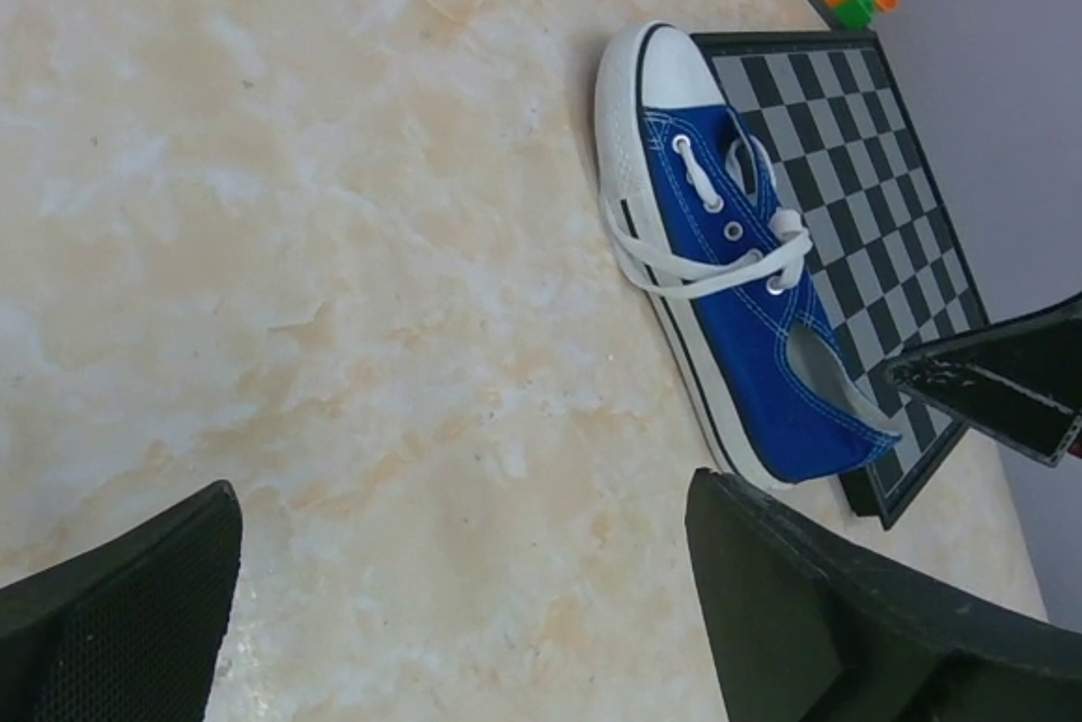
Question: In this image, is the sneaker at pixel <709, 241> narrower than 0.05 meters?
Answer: no

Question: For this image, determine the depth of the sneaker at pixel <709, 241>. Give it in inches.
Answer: Close to 16.0 inches.

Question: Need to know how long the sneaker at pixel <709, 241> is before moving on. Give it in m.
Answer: Roughly 0.242 meters.

